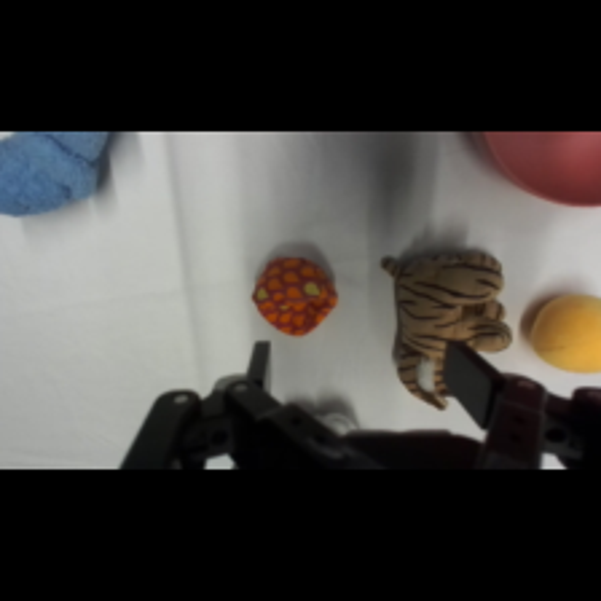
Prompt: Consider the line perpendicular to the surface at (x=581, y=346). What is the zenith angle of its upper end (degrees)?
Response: 25 deg.

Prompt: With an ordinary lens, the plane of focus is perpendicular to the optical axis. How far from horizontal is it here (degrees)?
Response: 18 deg.

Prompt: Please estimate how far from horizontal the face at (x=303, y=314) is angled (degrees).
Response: 22 deg.

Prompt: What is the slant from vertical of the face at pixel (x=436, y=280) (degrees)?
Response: 38 deg.

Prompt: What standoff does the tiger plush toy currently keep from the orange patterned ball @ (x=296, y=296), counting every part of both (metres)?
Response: 0.045m.

